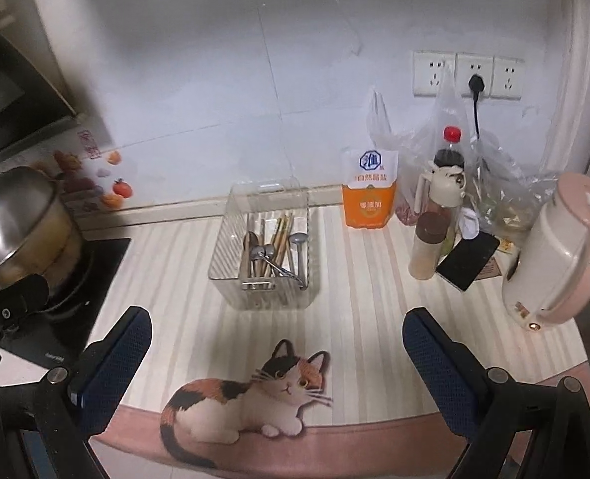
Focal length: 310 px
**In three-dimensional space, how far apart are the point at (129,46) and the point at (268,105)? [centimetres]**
30.6 cm

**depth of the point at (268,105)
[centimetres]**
54.8 cm

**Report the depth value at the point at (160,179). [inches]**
26.8 in

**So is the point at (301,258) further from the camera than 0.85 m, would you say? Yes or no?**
no

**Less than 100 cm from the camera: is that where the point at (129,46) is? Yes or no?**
yes

